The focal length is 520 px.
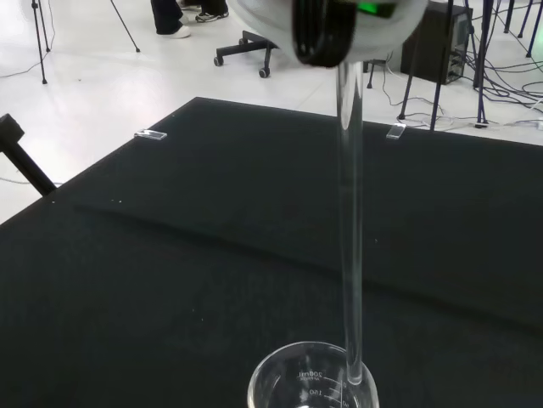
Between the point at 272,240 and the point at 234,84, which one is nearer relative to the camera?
the point at 272,240

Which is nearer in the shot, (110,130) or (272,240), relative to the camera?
(272,240)

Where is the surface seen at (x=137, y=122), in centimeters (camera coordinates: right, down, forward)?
(-69.3, -41.8, 264.9)

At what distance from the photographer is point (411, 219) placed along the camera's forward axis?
55.3 centimetres

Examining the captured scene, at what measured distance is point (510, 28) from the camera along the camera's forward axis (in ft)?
11.82

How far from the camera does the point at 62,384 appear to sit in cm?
39.8

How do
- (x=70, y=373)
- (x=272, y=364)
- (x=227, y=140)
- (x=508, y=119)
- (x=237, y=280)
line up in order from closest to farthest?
(x=272, y=364)
(x=70, y=373)
(x=237, y=280)
(x=227, y=140)
(x=508, y=119)

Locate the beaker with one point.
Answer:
(312,383)

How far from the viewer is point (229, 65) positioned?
3.27 m

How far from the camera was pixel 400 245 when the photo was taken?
518 millimetres

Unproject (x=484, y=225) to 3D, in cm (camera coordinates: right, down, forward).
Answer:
(21.6, 2.1, 53.8)

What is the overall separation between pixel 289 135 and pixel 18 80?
3065mm

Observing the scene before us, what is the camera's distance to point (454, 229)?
0.54 meters

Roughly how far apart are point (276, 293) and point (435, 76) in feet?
8.46

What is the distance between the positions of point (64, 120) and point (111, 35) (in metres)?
1.47

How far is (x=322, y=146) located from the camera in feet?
2.31

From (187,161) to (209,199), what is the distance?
0.10 meters

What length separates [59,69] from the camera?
3.37m
